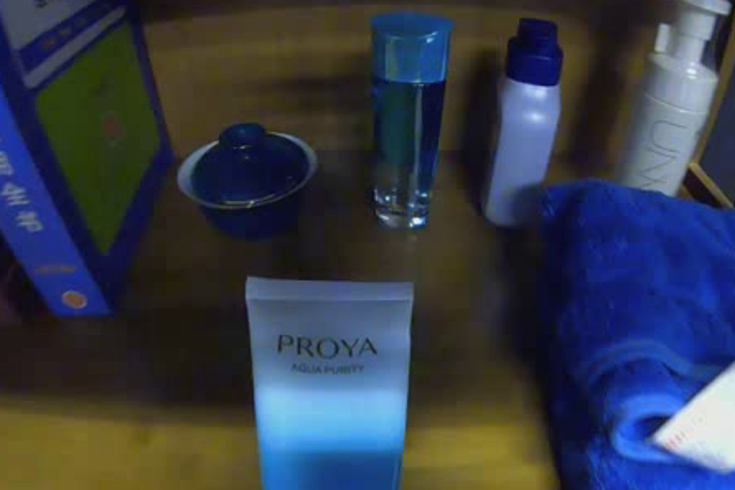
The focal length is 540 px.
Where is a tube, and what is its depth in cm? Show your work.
Pixel: (330, 431)
Opposite edges: (261, 478), (401, 478)
Size in pixels = 401 - 261 = 140 px
Real size: about 3.2 cm
Distance = focal length * real size / size in pixels = 540 * 3.2 / 140 = 12.3 cm
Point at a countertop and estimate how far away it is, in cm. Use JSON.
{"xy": [45, 464], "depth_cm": 17.6}
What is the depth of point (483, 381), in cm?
19.4
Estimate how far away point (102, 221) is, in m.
0.23
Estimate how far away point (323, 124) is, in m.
0.33
